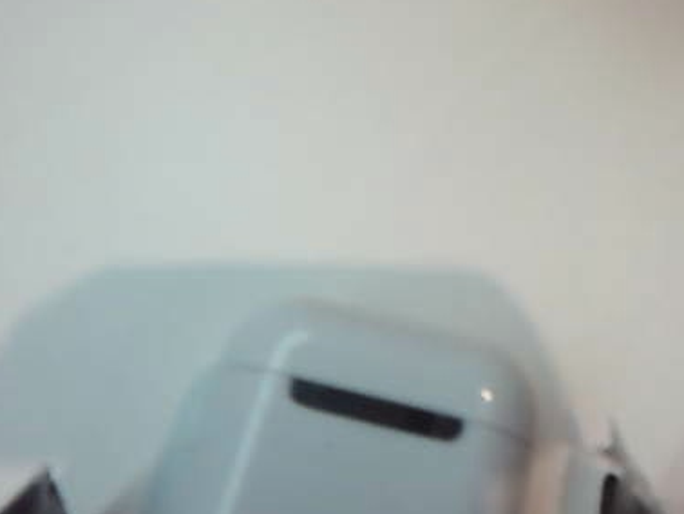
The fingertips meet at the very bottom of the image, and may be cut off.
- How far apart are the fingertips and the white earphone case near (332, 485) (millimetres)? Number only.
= 9
